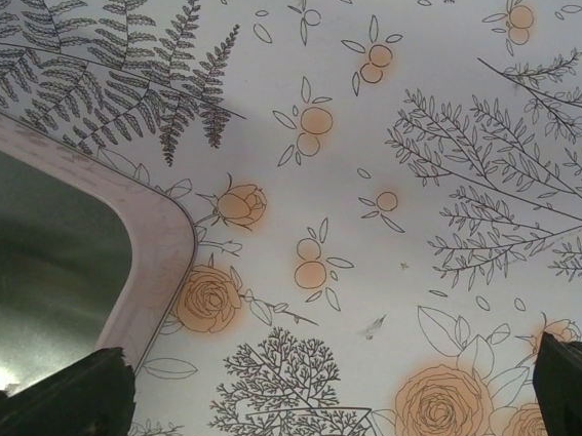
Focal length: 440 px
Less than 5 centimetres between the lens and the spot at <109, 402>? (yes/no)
No
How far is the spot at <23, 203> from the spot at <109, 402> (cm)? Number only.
11.8
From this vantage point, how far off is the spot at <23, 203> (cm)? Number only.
17.9
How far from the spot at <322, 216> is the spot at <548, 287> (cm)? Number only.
9.7
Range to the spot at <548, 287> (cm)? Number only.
17.1
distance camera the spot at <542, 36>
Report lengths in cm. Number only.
17.1
